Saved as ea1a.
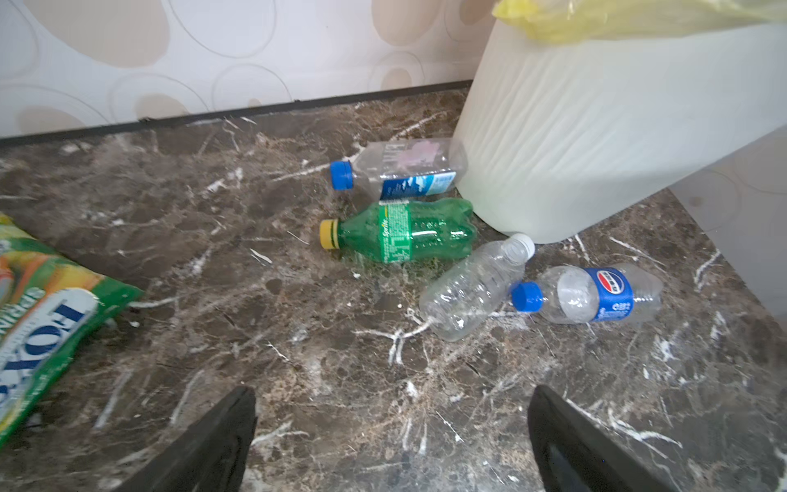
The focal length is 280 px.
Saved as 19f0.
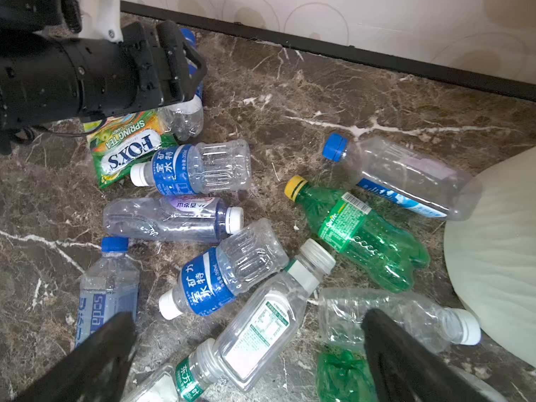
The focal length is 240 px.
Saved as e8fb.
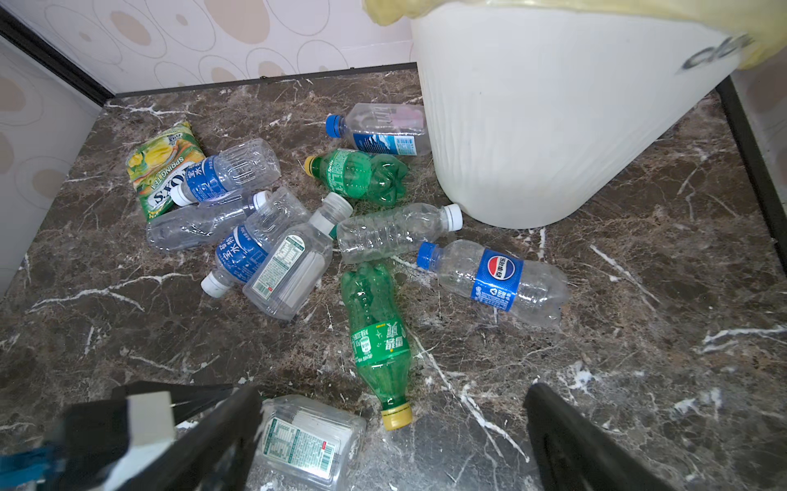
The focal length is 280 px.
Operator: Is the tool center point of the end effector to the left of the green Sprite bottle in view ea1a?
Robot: yes
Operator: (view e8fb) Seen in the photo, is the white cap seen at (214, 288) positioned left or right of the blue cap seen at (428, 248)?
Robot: left
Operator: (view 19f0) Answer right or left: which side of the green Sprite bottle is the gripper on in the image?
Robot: left
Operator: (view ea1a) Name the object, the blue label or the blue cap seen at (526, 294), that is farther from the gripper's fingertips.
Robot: the blue label
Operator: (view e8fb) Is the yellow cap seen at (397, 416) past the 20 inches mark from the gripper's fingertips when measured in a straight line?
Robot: no
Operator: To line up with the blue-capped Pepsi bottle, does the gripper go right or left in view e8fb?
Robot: right
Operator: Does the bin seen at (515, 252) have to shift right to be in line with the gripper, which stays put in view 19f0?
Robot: no
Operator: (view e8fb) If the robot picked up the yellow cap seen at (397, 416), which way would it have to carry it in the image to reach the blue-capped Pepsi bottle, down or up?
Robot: up
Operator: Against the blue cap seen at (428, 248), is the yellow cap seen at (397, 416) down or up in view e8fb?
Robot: down
